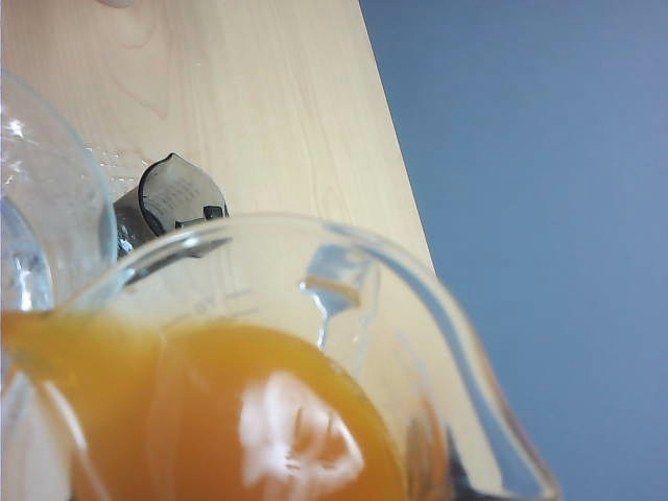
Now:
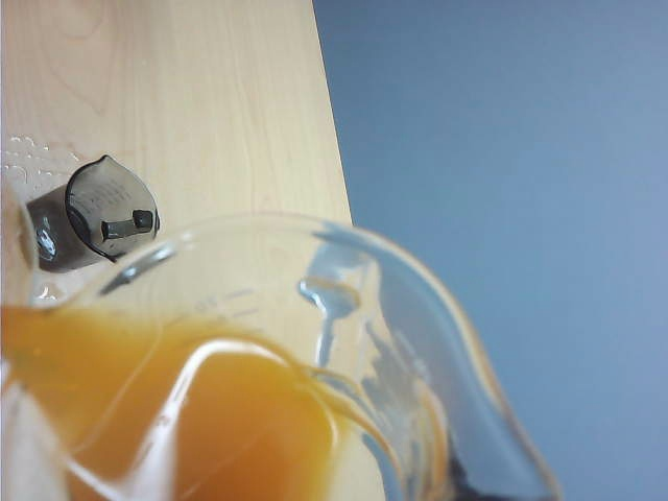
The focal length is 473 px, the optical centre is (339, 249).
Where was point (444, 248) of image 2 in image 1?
[518, 223]
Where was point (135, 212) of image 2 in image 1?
[205, 208]
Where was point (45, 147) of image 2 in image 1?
[115, 155]
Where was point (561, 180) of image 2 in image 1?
[645, 134]
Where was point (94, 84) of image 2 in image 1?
[154, 89]
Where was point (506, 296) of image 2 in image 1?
[594, 267]
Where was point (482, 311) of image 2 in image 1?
[568, 285]
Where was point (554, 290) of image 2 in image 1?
[649, 255]
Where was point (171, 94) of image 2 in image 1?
[227, 93]
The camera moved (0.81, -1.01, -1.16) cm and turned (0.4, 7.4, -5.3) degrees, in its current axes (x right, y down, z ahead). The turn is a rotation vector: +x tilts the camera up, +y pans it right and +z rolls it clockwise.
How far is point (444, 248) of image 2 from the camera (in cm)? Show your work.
In image 1: (518, 223)
Lens distortion: small
With the camera's turn undone = (518, 223) rotated by (-0.4, -7.4, 5.3) degrees = (453, 240)
Parallax in x = 453 - 444 = 9 px, too small to triangulate
Depth by eye ≈ 60.8 cm
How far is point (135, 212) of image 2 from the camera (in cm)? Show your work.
In image 1: (205, 208)
Lens distortion: small
With the camera's turn undone = (205, 208) rotated by (-0.4, -7.4, 5.3) degrees = (141, 194)
Parallax in y = 194 - 212 = -18 px
Pixels from centre = 194 - 249 = -55 px
Depth = (focal length · move down - pixels from centre · move ahead) / parallax = (473 · (-1.01) - (-55) · (-1.16)) / (-18) = (-477.73 - 63.8) / (-18) = -541.53 / (-18) = 30.1 cm
